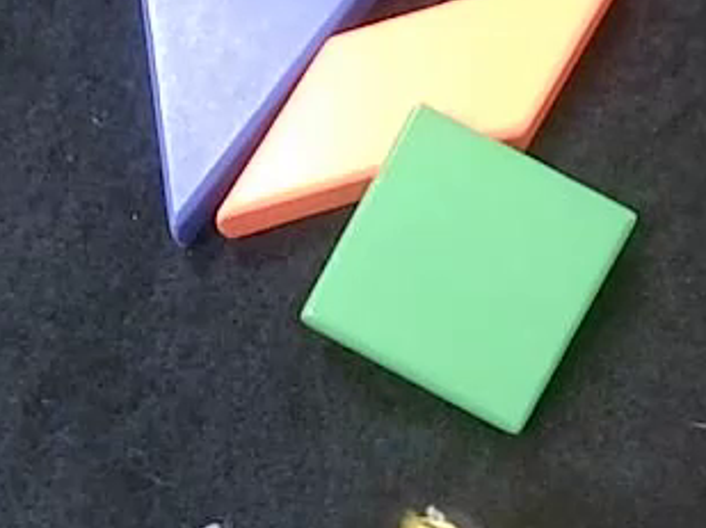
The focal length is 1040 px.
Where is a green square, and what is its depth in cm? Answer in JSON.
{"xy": [467, 270], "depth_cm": 14.4}
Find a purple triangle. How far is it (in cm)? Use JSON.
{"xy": [243, 12], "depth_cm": 16.0}
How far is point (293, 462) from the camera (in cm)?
15.4
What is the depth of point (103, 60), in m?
0.171
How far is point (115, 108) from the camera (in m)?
0.169
